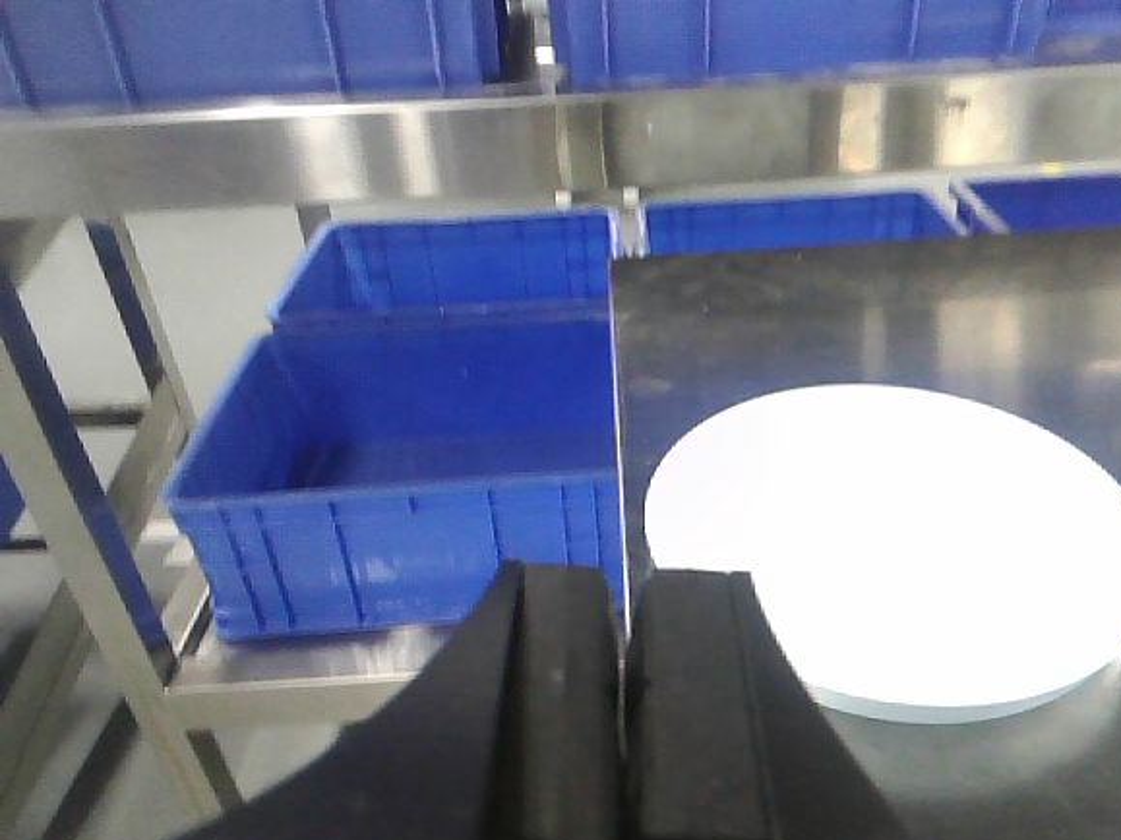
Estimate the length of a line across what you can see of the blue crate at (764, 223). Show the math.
Real span ≈ 38.1 cm
Edges: (647, 230), (941, 214)
Span in pixels = √((941 − 647)² + (230 − 214)²) = 294 px
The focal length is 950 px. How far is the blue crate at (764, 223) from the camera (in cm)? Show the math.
Distance = focal length × real span / span in pixels = 950 × 38.1 / 294 = 123.1 cm
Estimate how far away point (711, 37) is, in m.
0.624
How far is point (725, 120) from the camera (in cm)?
58.5
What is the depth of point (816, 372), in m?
0.499
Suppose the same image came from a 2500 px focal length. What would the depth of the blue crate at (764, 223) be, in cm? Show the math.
Distance = focal length × real span / span in pixels = 2500 × 38.1 / 294 = 324.0 cm
